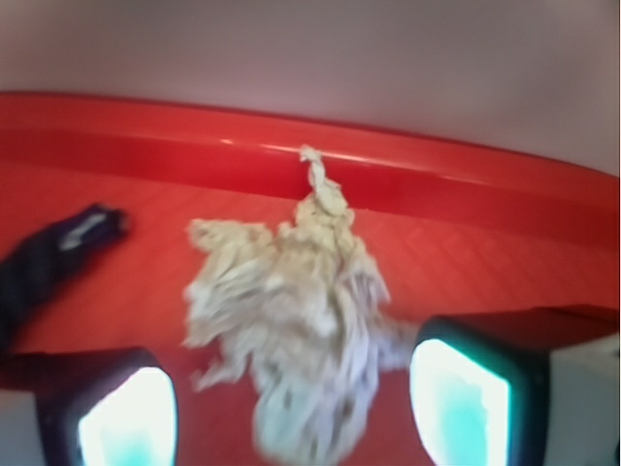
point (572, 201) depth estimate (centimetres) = 10.7
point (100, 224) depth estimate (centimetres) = 10.1
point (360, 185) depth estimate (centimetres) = 11.4
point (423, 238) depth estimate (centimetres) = 11.6
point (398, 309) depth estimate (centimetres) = 10.5
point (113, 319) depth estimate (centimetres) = 10.1
